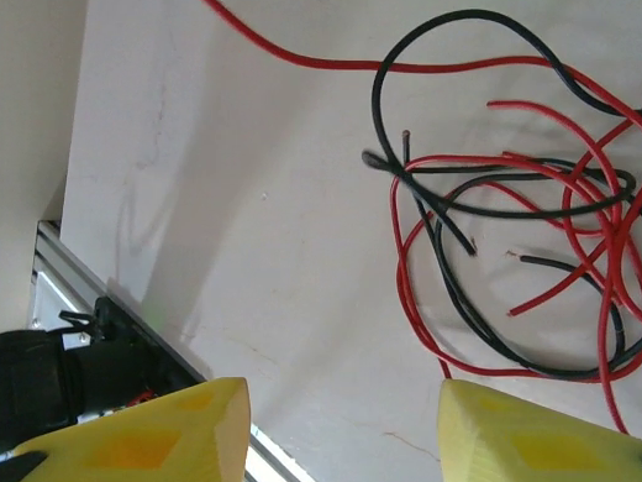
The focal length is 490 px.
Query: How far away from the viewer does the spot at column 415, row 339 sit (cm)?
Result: Approx. 26.8 cm
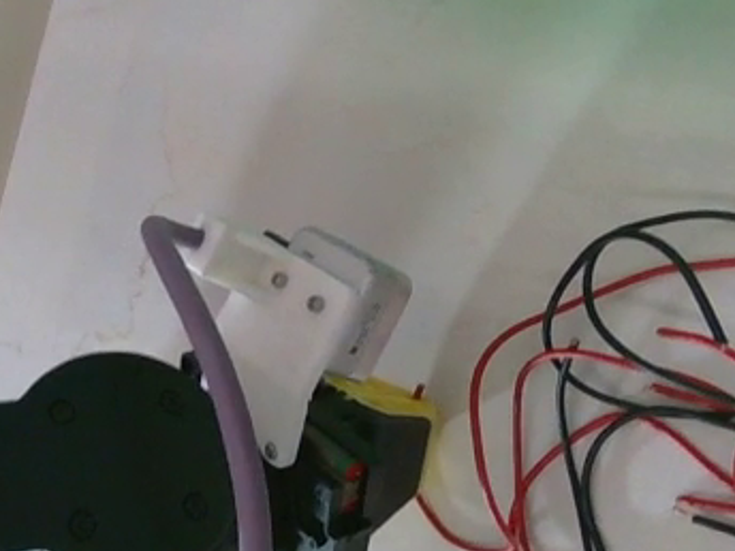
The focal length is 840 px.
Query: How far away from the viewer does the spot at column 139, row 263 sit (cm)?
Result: Approx. 52.8 cm
